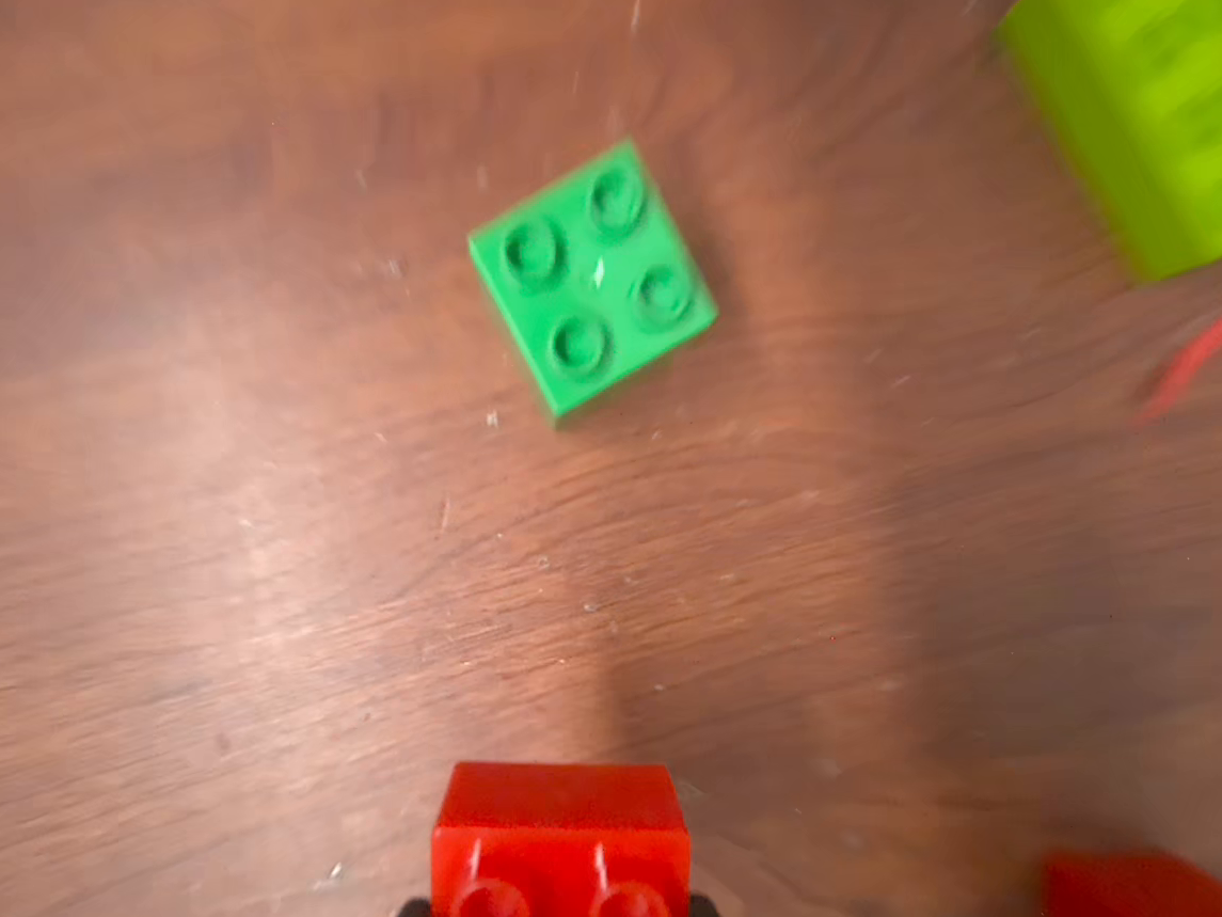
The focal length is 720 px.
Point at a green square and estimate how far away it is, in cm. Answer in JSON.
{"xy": [586, 267], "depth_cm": 12.9}
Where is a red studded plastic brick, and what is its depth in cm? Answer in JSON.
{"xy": [1141, 916], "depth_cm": 14.1}
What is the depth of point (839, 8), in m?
0.152
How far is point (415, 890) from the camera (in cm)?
16.5
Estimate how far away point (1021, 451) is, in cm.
16.1
